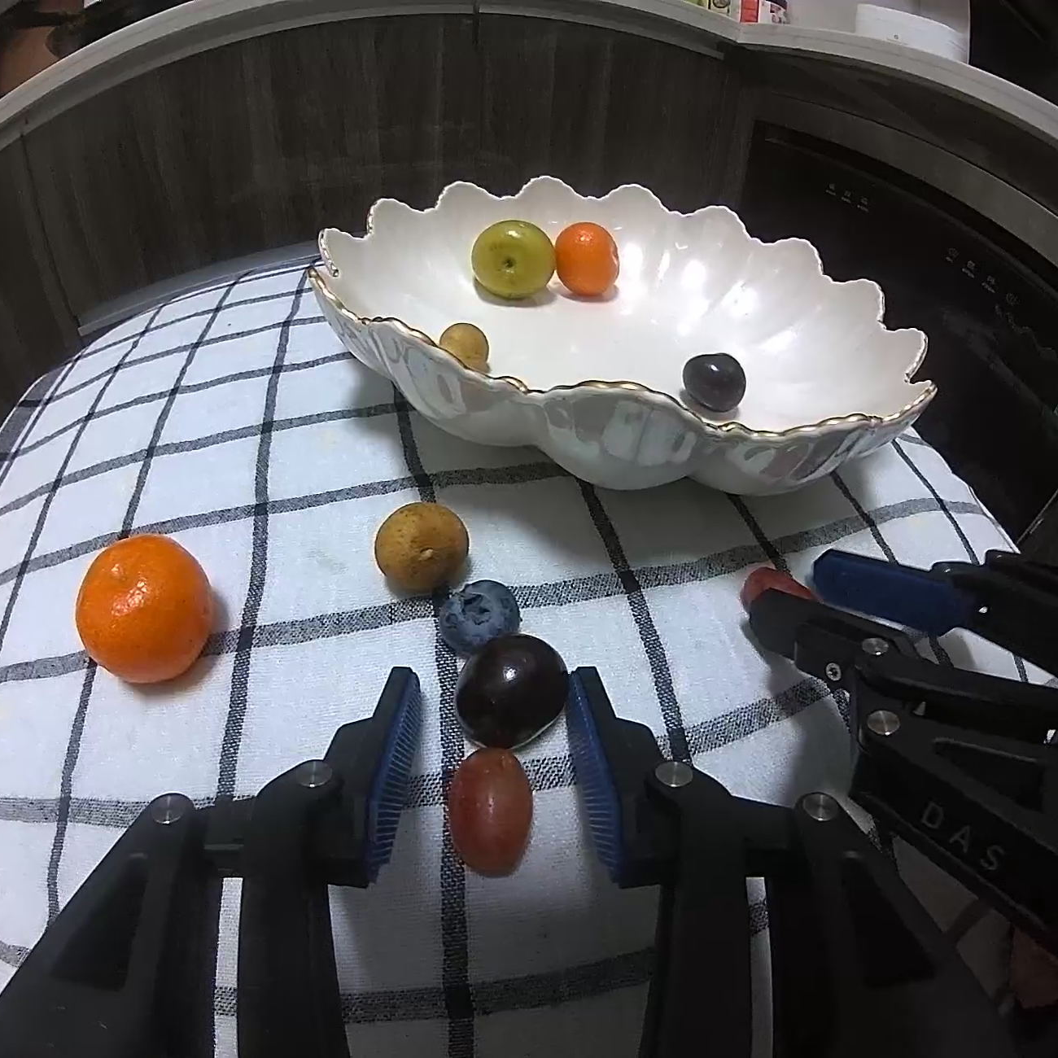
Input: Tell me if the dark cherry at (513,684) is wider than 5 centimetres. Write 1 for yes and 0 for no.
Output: 0
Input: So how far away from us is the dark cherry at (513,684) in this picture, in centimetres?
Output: 10.9 centimetres.
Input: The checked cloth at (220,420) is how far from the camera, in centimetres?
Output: 20.1 centimetres.
